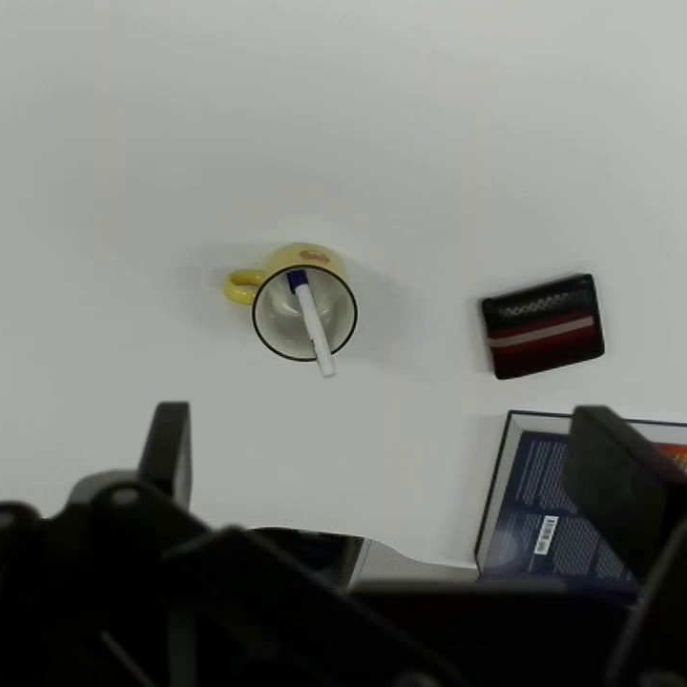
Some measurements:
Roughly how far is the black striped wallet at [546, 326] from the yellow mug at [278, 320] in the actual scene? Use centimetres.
26.6 cm
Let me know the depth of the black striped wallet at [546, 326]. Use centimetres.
69.6 cm
